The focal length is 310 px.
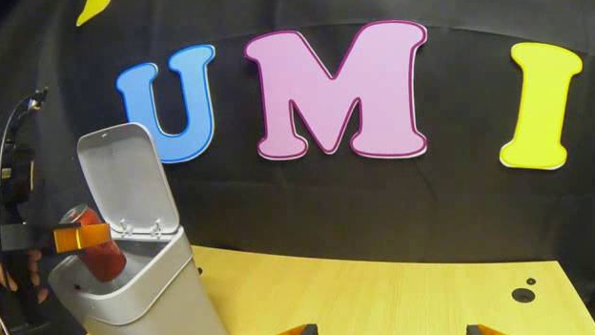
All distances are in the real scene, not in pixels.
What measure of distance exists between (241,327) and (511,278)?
25.33 inches

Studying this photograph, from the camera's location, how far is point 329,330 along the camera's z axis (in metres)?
0.51

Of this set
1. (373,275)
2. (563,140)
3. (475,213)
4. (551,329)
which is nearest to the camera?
(551,329)

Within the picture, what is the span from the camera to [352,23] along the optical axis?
541 millimetres

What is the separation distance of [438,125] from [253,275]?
602mm

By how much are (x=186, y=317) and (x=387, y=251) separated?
51.0 cm

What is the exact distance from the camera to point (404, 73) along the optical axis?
0.54 meters

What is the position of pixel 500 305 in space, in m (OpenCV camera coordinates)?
(0.413, 0.327, 0.472)

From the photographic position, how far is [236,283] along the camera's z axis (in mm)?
715

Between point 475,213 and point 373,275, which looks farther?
point 373,275

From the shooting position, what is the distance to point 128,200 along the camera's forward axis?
0.47m

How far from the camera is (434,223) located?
2.075 feet

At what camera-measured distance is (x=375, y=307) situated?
0.56 meters

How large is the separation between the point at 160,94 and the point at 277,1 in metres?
0.38

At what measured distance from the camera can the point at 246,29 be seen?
1.993 feet

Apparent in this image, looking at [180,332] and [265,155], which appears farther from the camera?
[265,155]

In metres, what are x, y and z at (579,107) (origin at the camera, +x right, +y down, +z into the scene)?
(0.556, -0.177, 0.419)
